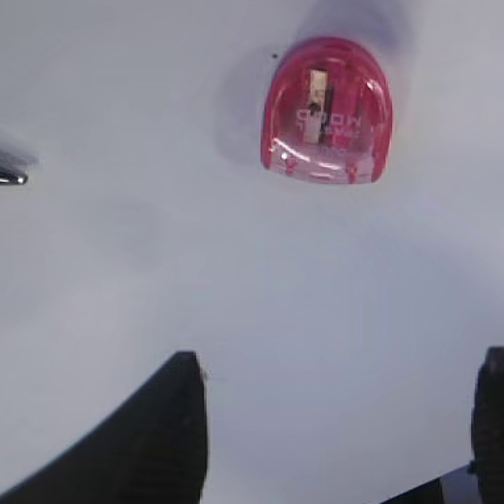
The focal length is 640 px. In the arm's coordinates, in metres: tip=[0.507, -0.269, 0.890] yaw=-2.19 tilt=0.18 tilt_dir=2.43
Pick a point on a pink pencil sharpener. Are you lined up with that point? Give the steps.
Pink pencil sharpener: pixel (329, 103)
Spot straight below the gripper: (335, 164)
Error right in the picture ≈ -0.002 m
Error up in the picture ≈ 0.018 m
Picture right, in the arm's axes = (cos(yaw), sin(yaw)) = (cos(-2.19), sin(-2.19)) = (-0.580, -0.814)
Picture up, in the arm's axes = (-sin(yaw), cos(yaw)) = (0.814, -0.580)
Move = error right * picture right + error up * picture up = -0.002 * (-0.580, -0.814) + 0.018 * (0.814, -0.580) = (0.016, -0.009) m
Goal = tip + move = (0.507, -0.269) + (0.016, -0.009) = (0.523, -0.278) m
Length of the move = sqrt(0.016^2 + (-0.009)^2) = 0.018 m
Lined up (within 0.02 m)? 0.018 < 0.02, so yes
